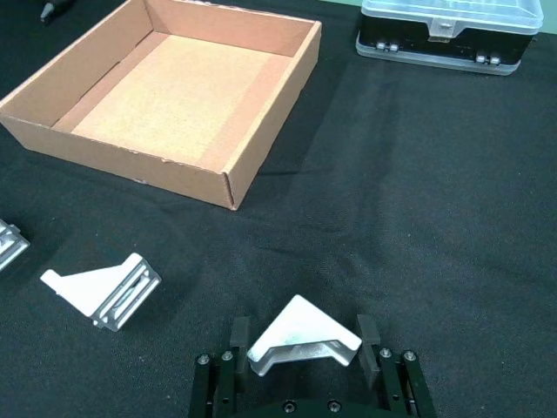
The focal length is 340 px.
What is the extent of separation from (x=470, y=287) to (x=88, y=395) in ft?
0.76

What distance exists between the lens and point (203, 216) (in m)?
0.25

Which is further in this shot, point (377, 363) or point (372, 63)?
point (372, 63)

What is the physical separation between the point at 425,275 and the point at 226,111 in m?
0.21

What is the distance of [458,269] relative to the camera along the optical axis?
0.726 ft

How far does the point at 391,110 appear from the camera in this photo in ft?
1.01

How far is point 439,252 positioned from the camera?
9.00 inches

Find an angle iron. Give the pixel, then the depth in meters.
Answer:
[299,335], 0.170 meters

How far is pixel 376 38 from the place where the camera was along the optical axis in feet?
1.10

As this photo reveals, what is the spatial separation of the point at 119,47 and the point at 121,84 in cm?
4.8

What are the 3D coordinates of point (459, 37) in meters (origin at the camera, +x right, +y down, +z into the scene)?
(0.167, -0.158, 0.312)

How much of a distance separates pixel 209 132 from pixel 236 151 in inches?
3.16

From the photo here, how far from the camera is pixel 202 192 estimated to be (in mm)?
241

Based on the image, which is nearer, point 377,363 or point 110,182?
point 377,363

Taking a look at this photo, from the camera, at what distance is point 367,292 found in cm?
21.4

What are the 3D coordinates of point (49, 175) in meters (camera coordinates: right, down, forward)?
(-0.182, -0.027, 0.270)

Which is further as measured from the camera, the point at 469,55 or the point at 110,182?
the point at 469,55

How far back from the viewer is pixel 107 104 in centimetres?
31.6
